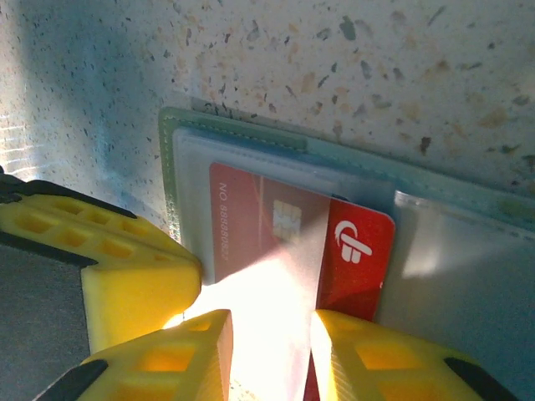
[request] Looking at this photo, which direction (right or left) should the gripper shift to line up with the red plastic credit card @ [360, 251]?
[reply] Right.
[request] Which horizontal direction does the red plastic credit card @ [360, 251] take toward the grey-green bifold card holder @ [234, 129] in this image, right or left?
[reply] Left.
[request] Would a 1.4 cm forward shift leave the gripper's fingertips short of the grey-green bifold card holder @ [234, 129]? (yes/no)
[reply] Yes.
[request] Determine whether the grey-green bifold card holder @ [234, 129] is down or up from the red plastic credit card @ [360, 251] in the image.
[reply] Up.
